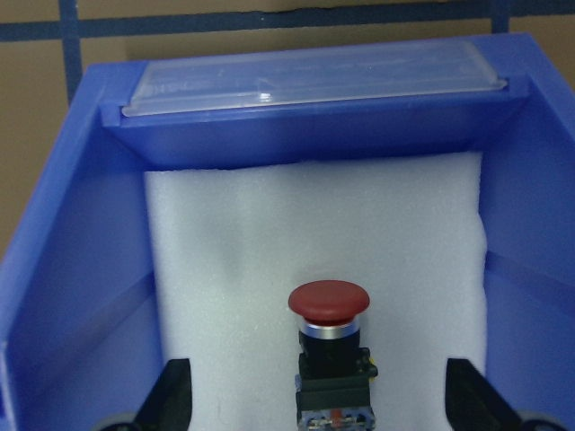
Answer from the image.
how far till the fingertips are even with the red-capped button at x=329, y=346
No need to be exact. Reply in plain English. Roughly 3 cm.
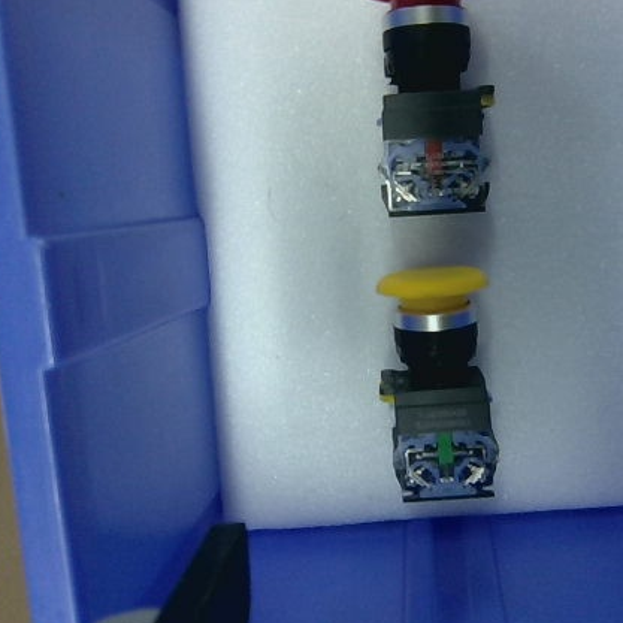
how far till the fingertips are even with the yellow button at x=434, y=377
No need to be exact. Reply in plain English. Roughly 8 cm.
